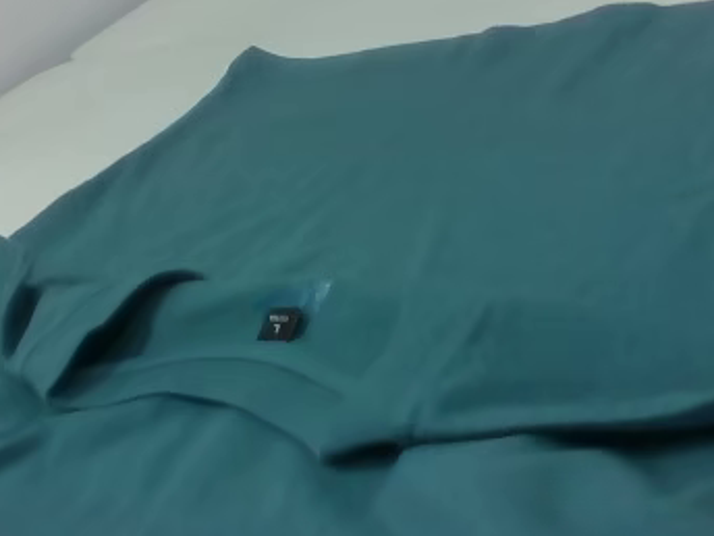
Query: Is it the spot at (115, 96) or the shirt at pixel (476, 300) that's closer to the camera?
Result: shirt at pixel (476, 300)
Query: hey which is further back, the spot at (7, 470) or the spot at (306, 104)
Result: spot at (306, 104)
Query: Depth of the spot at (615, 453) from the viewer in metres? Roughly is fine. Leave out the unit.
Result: 0.34
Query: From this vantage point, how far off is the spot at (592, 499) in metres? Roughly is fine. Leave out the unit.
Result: 0.32
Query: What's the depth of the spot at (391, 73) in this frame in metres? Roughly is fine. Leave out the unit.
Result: 0.66
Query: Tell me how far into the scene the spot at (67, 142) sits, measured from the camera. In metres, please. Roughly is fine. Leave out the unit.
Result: 0.80
